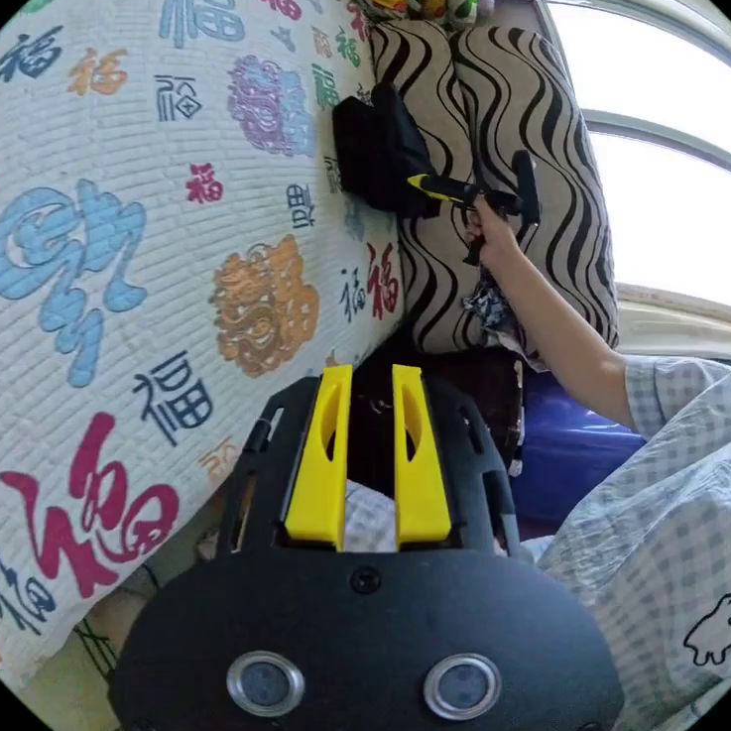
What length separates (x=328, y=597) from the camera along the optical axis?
0.04 m

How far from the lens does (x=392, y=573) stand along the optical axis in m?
0.05

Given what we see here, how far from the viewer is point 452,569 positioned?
0.05m

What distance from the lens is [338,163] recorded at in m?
0.33
